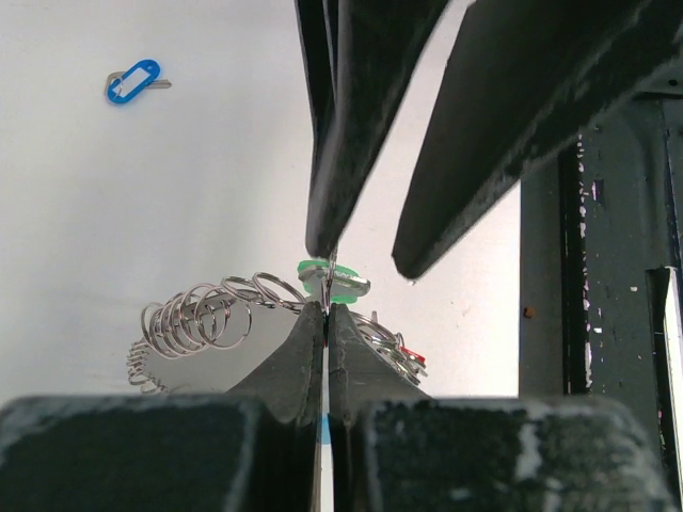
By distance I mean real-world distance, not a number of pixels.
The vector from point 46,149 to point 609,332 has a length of 16.6 in.
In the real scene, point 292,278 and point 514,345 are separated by 5.9 in, point to point.
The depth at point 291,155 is 13.5 in.
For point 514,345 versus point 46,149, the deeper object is point 46,149.
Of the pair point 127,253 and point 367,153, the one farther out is point 127,253.
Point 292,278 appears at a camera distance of 12.2 in.
